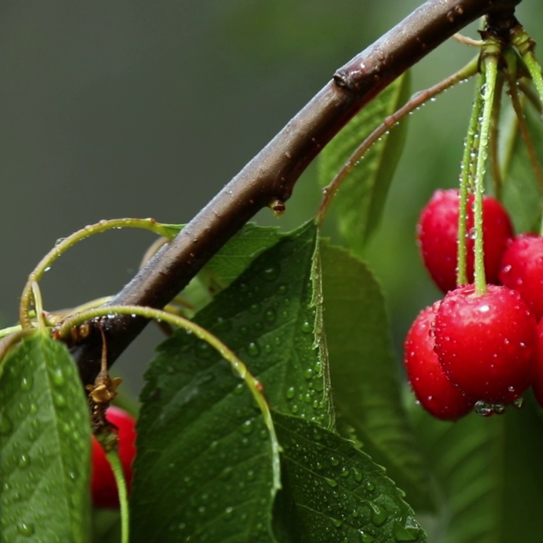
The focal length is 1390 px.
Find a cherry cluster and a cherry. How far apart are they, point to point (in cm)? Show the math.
Cherry cluster: pixel (510, 320), depth ≈ 23.2 cm
Cherry: pixel (431, 372), depth ≈ 24.6 cm
Difference across the image ≈ 1.7 cm
Depth difference = 24.6 - 23.2 = 1.4 cm
Total distance = √(difference across the image² + depth difference²) = √(1.7² + 1.4²) = 2.2 cm
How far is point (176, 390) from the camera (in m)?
0.251
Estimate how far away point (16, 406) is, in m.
0.219
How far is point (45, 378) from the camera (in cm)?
21.8
